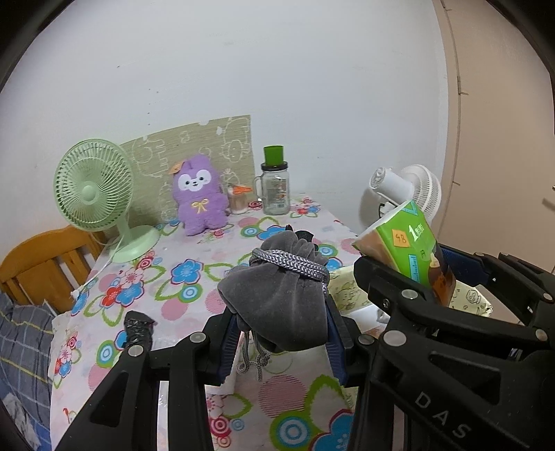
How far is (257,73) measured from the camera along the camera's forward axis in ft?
1.582

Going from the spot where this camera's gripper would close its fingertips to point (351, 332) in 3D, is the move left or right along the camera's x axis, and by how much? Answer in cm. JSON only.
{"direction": "right", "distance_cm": 2.8}

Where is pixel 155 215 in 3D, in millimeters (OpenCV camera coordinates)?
(-399, -85, 599)

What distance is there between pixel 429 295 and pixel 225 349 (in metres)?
0.083

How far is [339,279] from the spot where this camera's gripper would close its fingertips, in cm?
13.4

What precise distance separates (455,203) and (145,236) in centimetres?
138.6

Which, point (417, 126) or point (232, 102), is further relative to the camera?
point (417, 126)

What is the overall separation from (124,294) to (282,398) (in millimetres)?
368

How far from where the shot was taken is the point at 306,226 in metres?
0.526

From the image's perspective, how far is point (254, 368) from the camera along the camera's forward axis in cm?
23.9

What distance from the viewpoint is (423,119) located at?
72.6cm

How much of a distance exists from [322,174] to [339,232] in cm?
32.2

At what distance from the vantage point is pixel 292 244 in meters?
0.101

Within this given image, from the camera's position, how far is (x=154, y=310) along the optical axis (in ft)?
1.049

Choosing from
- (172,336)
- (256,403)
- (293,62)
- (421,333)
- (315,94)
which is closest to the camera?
(421,333)

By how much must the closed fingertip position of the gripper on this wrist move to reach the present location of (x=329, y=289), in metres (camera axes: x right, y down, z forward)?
(0.060, 0.021, 0.117)

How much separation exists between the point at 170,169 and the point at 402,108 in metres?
0.937

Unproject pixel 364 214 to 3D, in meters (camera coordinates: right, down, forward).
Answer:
(0.374, -0.126, 0.892)

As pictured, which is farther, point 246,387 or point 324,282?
point 246,387

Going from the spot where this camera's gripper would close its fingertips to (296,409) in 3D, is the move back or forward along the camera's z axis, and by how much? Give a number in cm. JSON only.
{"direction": "forward", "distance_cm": 5.8}

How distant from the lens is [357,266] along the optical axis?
0.112 meters

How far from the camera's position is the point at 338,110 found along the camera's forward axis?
2.029 ft

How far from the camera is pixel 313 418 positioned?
178 millimetres

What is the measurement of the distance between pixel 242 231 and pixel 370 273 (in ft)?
1.465

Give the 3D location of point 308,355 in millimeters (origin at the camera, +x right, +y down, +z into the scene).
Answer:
(38, 148, 252)

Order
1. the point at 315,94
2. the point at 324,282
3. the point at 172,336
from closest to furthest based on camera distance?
the point at 324,282 → the point at 172,336 → the point at 315,94
